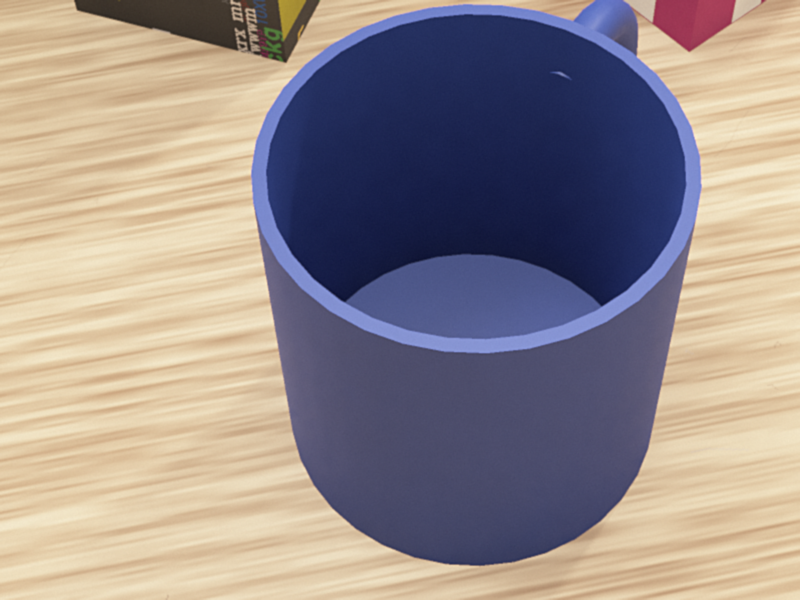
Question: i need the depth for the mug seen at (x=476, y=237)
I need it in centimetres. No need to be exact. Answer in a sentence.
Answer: Looking through the camera, the mug seen at (x=476, y=237) is about 40 centimeters away.

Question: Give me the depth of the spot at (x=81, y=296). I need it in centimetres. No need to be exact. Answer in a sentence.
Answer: The distance between the lens and the spot at (x=81, y=296) is 40 centimeters.

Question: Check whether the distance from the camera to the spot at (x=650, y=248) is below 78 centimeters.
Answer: yes

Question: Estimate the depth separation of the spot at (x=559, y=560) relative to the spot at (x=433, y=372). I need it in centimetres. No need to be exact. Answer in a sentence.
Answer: Behind the spot at (x=433, y=372), at a greater camera distance, sits the spot at (x=559, y=560), by 7 centimeters.

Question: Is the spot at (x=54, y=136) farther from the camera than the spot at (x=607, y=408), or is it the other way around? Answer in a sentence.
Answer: For the spot at (x=54, y=136) versus the spot at (x=607, y=408), the deeper object is the spot at (x=54, y=136).

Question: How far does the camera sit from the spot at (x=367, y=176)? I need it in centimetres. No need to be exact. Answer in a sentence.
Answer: The distance between the camera and the spot at (x=367, y=176) comes out to 36 centimeters.

